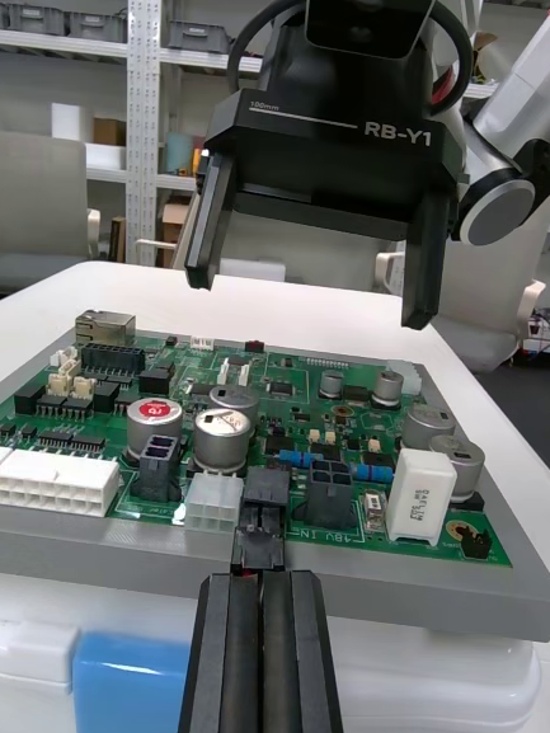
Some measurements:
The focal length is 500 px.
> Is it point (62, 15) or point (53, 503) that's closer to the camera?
Point (53, 503)
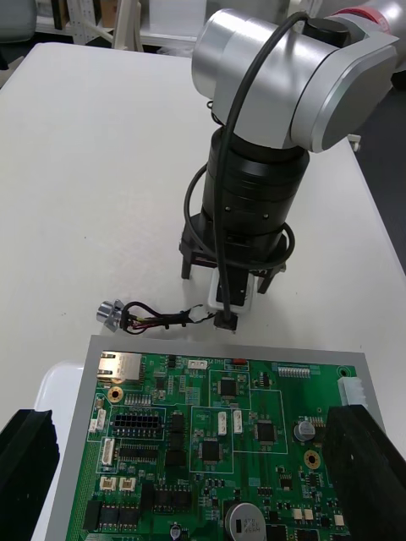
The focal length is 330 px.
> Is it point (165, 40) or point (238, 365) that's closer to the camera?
Point (238, 365)
